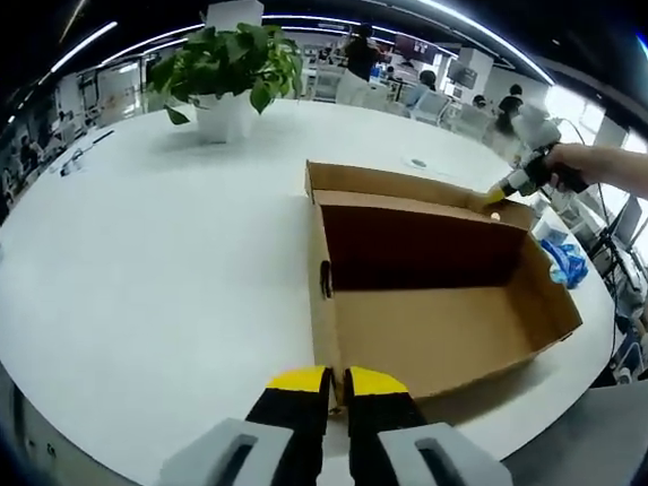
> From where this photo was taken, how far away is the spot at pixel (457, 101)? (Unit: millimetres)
2539 mm
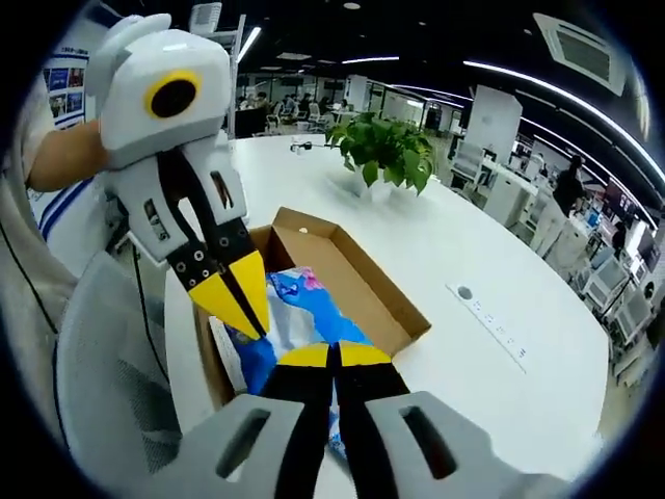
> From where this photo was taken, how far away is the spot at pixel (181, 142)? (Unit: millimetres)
97 mm
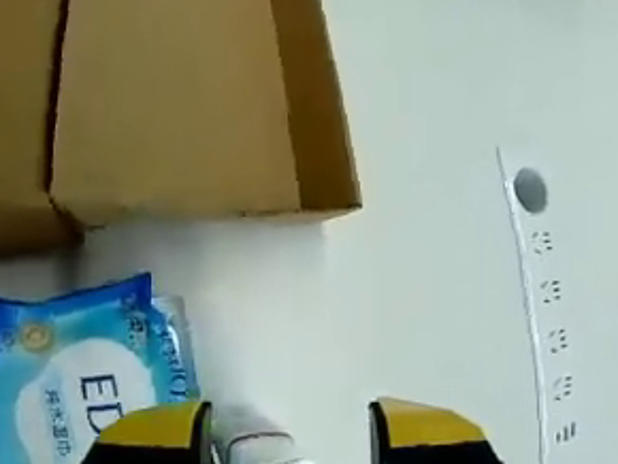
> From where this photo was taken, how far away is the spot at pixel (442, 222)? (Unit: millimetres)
314 mm
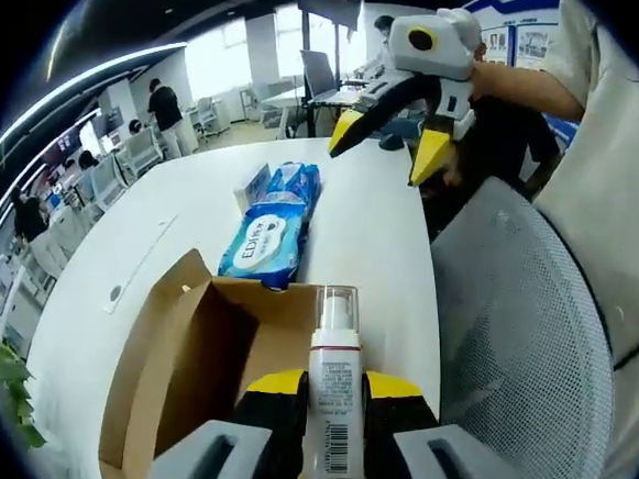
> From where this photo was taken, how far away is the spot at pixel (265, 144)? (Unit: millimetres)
782 mm
